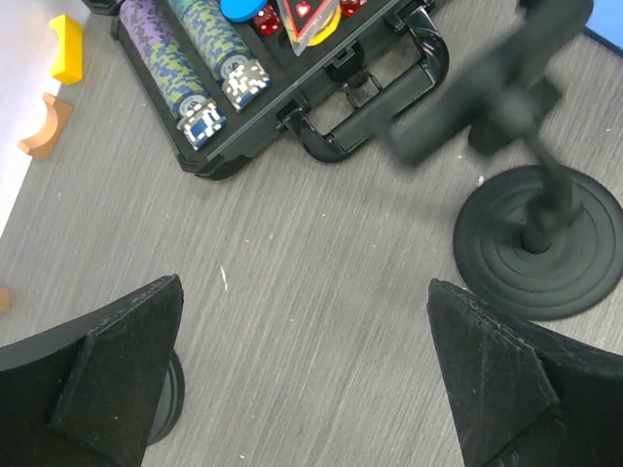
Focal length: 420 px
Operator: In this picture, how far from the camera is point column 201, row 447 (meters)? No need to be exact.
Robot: 0.39m
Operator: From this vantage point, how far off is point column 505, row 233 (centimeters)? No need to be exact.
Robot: 31cm
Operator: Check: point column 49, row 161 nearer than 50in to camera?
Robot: Yes
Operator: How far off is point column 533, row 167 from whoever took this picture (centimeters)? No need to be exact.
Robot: 31cm
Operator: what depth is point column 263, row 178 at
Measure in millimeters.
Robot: 401mm
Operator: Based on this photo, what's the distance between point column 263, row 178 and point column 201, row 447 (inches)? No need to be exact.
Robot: 10in
